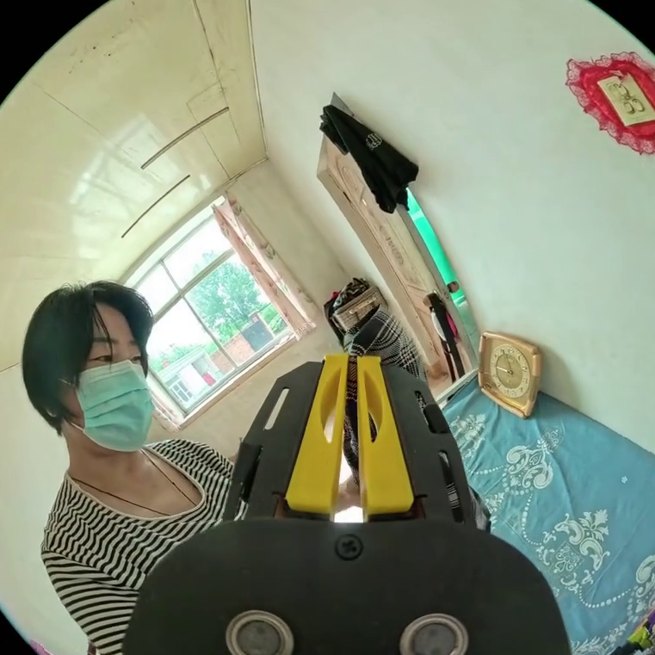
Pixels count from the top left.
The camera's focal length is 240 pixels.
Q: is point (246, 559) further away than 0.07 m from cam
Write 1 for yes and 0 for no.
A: 0
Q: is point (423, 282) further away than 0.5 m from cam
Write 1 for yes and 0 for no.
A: 1
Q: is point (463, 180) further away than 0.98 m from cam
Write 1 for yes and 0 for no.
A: 0
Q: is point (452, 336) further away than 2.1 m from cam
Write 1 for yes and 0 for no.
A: 0
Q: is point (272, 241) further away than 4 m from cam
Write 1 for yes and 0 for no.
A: 0
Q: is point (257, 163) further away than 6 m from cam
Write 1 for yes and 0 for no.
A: 0
